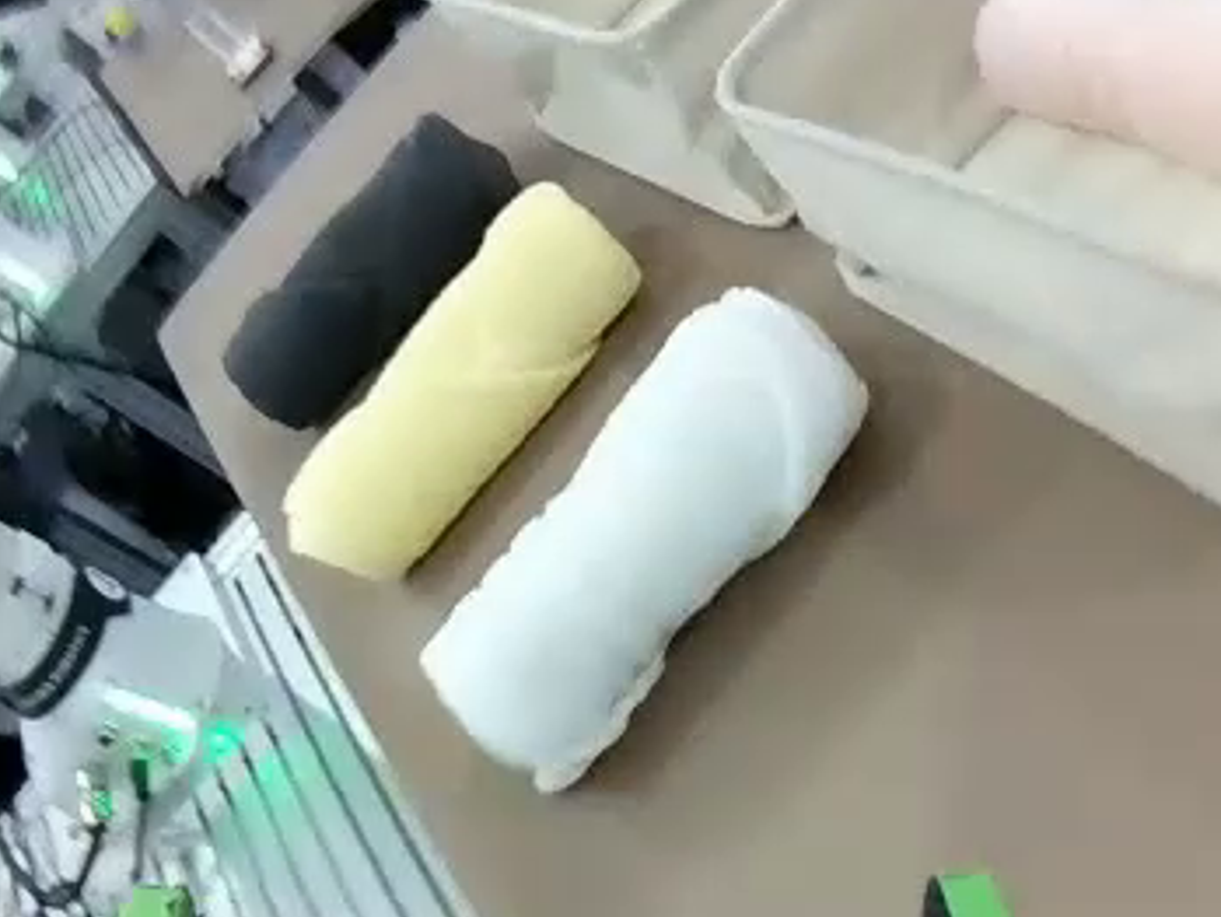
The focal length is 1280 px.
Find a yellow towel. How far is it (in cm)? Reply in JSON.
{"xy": [505, 337], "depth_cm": 61.3}
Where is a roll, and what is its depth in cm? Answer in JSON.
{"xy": [390, 250], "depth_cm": 72.0}
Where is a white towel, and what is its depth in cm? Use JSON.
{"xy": [746, 407], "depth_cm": 47.4}
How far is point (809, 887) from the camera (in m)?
0.440
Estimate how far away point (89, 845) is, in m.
0.949
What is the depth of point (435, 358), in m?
0.616
